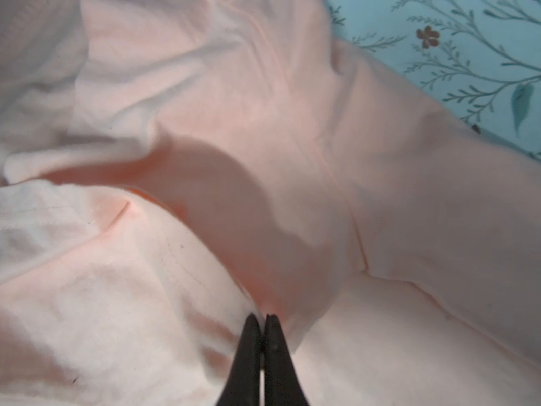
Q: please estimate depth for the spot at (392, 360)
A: about 134 mm
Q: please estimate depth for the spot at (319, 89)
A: about 122 mm
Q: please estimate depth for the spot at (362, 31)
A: about 146 mm
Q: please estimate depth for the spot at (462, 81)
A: about 145 mm
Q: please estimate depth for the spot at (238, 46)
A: about 116 mm
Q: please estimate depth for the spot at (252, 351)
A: about 69 mm
